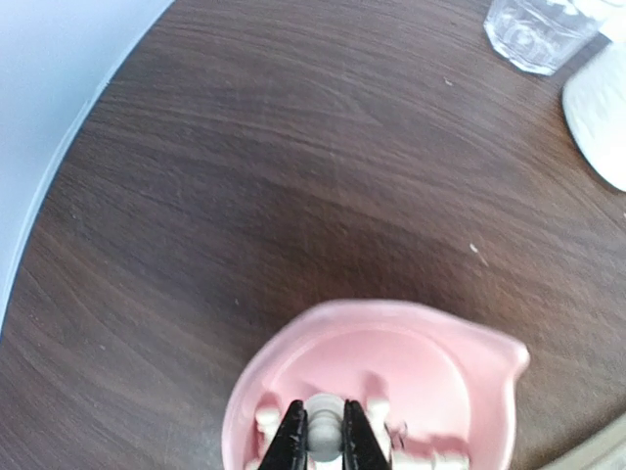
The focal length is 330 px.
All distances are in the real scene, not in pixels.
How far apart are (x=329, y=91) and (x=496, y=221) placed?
12.7 cm

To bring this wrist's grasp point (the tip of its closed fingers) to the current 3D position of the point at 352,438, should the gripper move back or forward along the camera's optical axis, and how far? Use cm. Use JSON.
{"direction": "back", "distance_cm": 2.2}

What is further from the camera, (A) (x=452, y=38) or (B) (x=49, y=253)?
(A) (x=452, y=38)

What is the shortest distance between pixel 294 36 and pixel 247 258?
0.510ft

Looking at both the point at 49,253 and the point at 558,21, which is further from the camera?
the point at 49,253

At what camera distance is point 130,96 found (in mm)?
191

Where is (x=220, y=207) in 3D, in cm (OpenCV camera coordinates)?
(-5.5, -2.1, 17.4)

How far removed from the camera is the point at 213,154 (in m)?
0.18

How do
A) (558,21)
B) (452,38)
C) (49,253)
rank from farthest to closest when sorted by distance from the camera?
1. (452,38)
2. (49,253)
3. (558,21)

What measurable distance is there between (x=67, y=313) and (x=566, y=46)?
14.87 inches

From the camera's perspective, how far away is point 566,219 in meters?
0.17

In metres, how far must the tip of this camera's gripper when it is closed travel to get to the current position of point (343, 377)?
0.05

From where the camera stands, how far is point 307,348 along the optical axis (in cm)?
15.1

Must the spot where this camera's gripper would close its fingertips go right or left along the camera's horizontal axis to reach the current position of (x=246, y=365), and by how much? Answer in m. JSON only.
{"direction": "left", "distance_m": 0.039}

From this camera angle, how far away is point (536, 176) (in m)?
0.18

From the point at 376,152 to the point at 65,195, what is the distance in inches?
8.19

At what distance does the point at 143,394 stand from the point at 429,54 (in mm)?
282

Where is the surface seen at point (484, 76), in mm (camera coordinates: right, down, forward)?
(115, -118, 192)

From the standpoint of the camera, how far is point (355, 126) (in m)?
0.18

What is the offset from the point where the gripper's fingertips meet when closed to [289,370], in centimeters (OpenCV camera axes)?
(-1.7, 0.7, 5.5)

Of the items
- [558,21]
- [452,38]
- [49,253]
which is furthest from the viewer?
[452,38]

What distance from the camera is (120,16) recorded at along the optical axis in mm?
214

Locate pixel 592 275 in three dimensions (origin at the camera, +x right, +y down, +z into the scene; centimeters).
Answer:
(17.7, 2.0, 16.5)

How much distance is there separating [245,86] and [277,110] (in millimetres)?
30

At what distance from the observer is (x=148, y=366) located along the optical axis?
158 millimetres

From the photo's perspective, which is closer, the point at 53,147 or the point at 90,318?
the point at 90,318

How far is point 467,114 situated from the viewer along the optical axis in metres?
0.19
